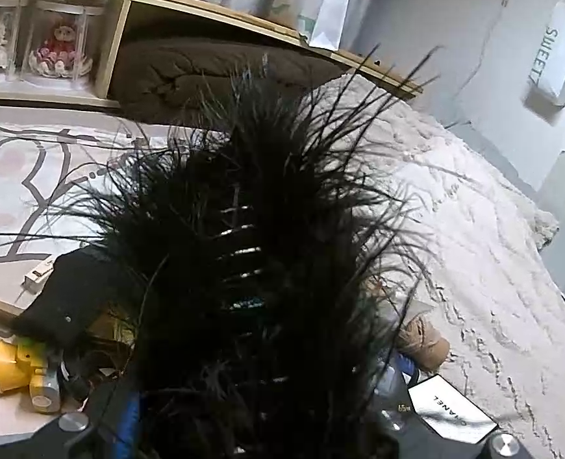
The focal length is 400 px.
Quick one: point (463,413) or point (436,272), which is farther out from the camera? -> point (436,272)
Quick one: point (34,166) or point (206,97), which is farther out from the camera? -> point (206,97)
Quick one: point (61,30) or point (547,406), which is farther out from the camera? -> point (61,30)
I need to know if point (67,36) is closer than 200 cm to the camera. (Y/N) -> Y.
